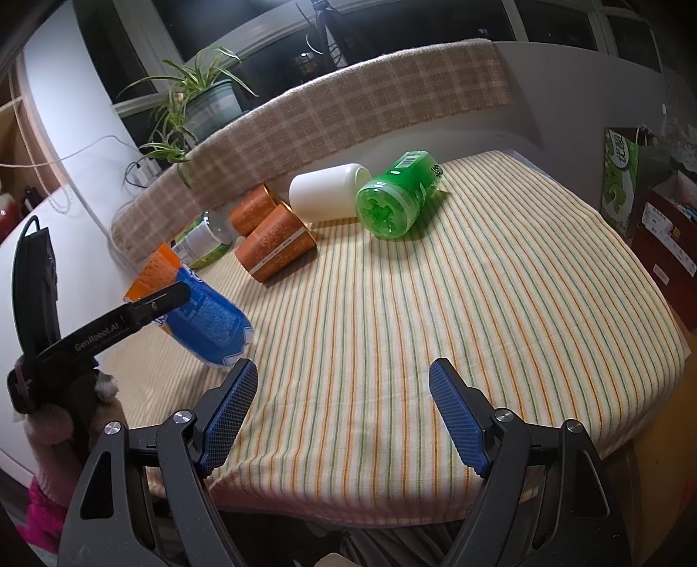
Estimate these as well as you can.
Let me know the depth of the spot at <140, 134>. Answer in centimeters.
63 cm
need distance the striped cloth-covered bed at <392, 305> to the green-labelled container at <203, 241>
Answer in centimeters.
35 cm
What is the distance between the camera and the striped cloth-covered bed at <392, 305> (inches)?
9 in
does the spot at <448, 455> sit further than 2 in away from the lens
Yep
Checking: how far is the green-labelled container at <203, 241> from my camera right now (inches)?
16 in
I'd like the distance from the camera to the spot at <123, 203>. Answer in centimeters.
55 cm
